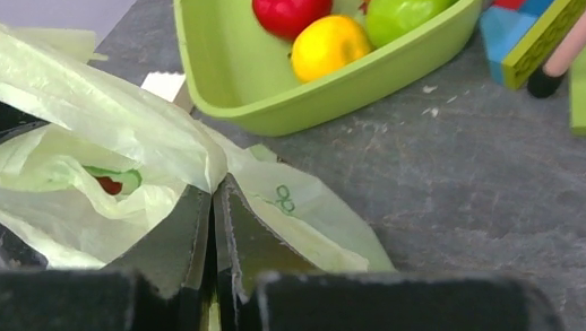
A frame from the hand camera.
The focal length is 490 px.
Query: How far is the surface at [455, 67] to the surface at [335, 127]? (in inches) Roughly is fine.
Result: ~4 inches
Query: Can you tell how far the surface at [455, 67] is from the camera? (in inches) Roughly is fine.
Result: Close to 17 inches.
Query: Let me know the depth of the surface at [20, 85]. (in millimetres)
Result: It's roughly 126 millimetres from the lens.
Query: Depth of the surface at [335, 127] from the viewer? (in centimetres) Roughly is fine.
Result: The surface at [335, 127] sits about 46 centimetres away.
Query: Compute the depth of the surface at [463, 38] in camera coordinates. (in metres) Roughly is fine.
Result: Depth: 0.41 metres.
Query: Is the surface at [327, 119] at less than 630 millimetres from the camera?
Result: yes
